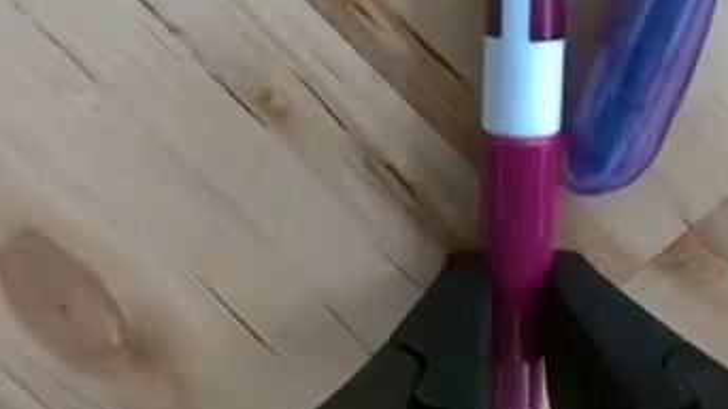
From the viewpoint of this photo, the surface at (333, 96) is 8.2 cm away.
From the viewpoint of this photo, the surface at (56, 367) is 10.2 cm away.
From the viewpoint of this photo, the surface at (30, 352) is 10.2 cm away.
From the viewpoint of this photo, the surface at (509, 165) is 7.4 cm away.
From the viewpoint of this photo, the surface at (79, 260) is 9.5 cm away.
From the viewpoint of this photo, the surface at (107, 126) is 8.8 cm away.
